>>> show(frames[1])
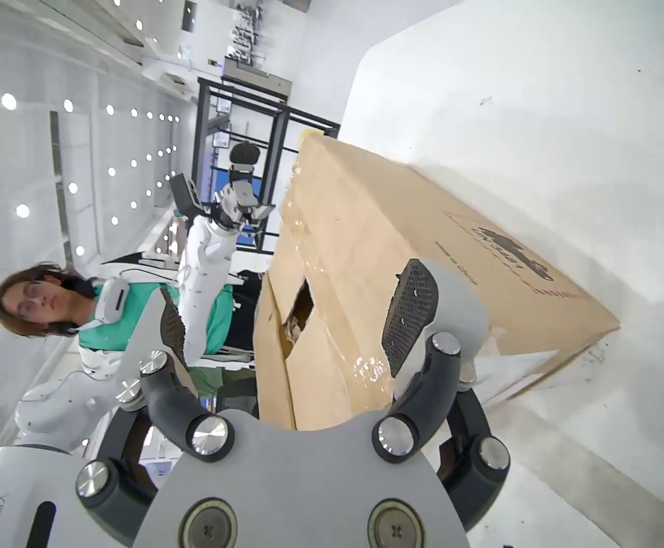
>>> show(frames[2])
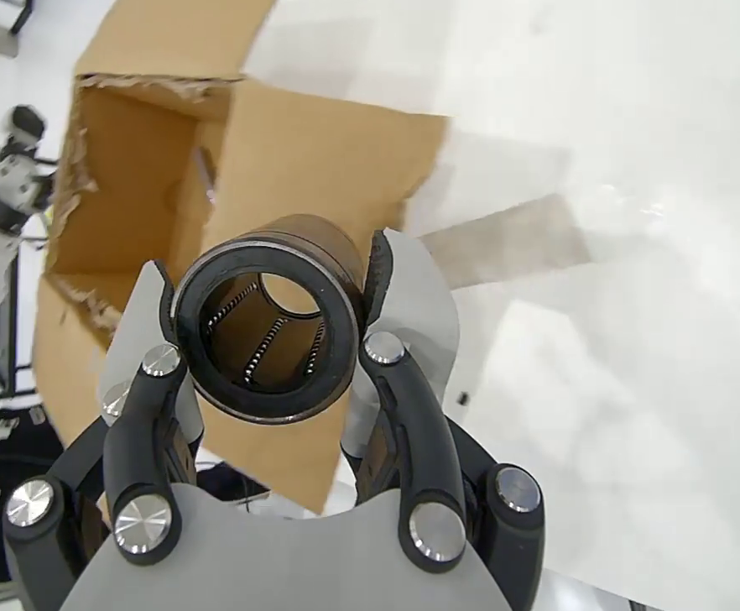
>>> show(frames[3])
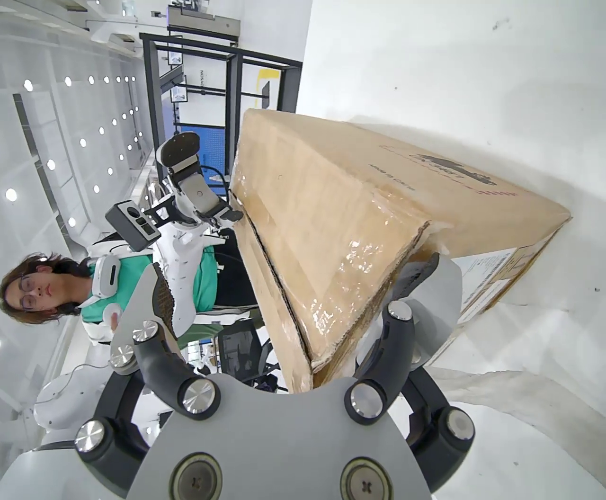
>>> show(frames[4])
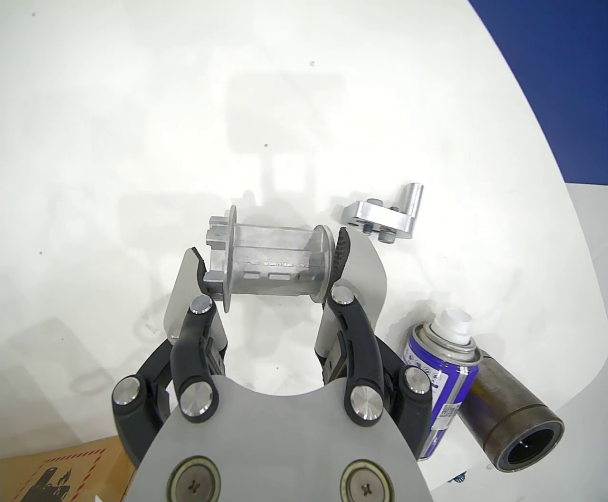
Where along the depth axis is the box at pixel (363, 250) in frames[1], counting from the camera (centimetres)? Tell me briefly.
Estimated at 16.2 cm.
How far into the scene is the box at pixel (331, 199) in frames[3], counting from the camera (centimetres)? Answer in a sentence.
I'd estimate 13.7 cm.
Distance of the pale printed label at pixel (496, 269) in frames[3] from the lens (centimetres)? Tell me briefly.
14.1 cm.
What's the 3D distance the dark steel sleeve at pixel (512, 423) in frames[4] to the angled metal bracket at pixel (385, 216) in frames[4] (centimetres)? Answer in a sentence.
I get 15.1 cm.
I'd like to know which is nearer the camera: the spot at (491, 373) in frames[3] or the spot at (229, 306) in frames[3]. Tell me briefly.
Should be the spot at (491, 373) in frames[3].
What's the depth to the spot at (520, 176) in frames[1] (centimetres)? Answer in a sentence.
It's roughly 22.1 cm from the lens.
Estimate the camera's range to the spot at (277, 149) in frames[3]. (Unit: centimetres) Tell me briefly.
Approximately 20.8 cm.
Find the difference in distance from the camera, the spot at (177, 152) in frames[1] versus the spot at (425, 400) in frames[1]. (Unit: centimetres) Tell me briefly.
Roughly 532.2 cm farther from the camera.
